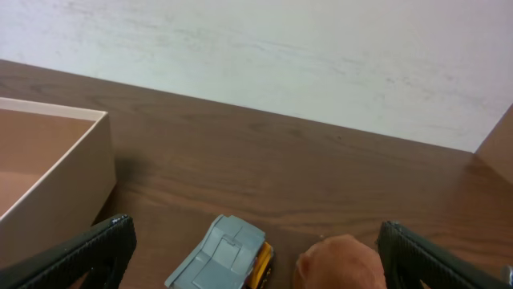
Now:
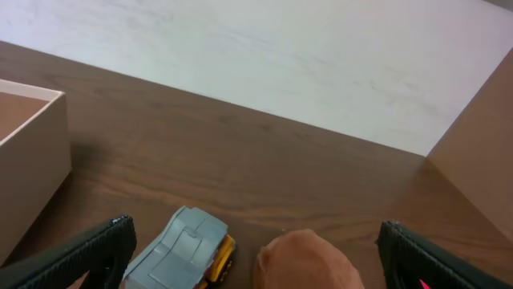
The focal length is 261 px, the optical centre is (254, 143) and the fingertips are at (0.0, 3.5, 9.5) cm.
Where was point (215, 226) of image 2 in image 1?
[252, 234]
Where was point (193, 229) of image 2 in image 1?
[232, 237]
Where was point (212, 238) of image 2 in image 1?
[251, 245]
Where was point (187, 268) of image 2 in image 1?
[228, 276]
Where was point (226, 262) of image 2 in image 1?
[265, 270]
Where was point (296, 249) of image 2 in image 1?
[336, 255]
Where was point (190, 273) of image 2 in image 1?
[231, 281]
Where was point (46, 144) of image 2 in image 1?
[95, 160]
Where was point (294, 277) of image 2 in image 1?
[336, 284]
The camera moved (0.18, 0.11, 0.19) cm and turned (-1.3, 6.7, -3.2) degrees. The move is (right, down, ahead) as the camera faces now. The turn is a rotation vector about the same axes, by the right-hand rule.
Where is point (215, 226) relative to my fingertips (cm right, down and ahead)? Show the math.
In image 1: (252, 234)
Lens distortion: small
With the camera's turn undone = (252, 234) rotated by (1.3, -6.7, 3.2) degrees = (217, 227)
Parallax in x = 217 - 215 = 2 px, too small to triangulate
Estimated depth ~ 20.9 cm
Right of the camera = (x - centre x) * depth / focal length = (215 - 254) * 20.9 / 261 = -3.1 cm
Down from the camera = (y - centre y) * depth / focal length = (226 - 143) * 20.9 / 261 = 6.6 cm
From the fingertips = (right, down, depth) - fingertips = (-3.1, 6.6, 20.9) - (0.0, 3.5, 9.5) = (-3.1, 3.1, 11.4) cm
Between the fingers? no
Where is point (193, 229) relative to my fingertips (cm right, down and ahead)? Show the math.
In image 1: (232, 237)
Lens distortion: small
With the camera's turn undone = (232, 237) rotated by (1.3, -6.7, 3.2) degrees = (196, 230)
Parallax in x = 196 - 193 = 3 px, too small to triangulate
Estimated depth ~ 20.1 cm
Right of the camera = (x - centre x) * depth / focal length = (193 - 254) * 20.1 / 261 = -4.7 cm
Down from the camera = (y - centre y) * depth / focal length = (229 - 143) * 20.1 / 261 = 6.6 cm
From the fingertips = (right, down, depth) - fingertips = (-4.7, 6.6, 20.1) - (0.0, 3.5, 9.5) = (-4.7, 3.1, 10.6) cm
Between the fingers? no
